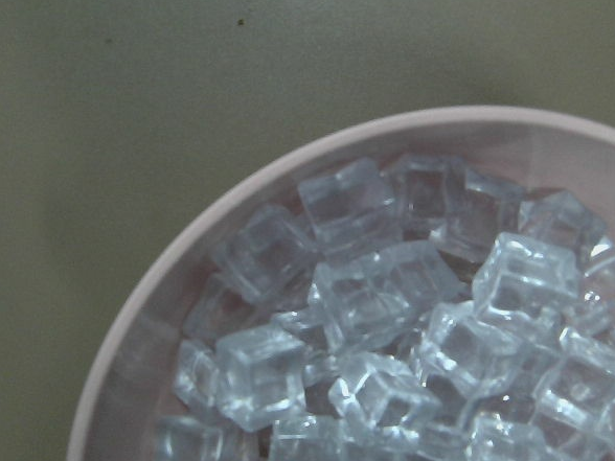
Prompt: Where in the image do you see any ice, and how far from the camera (in centimeters)? Don't guess: give n/a if it isn't shown.
Response: (385, 322), 15.6 cm

Prompt: Compute the depth of the spot at pixel (288, 128) in camera coordinates.
Response: 20.7 cm

Prompt: What margin of depth does the spot at pixel (45, 105) have over the spot at pixel (246, 428)?
Response: 4.6 cm

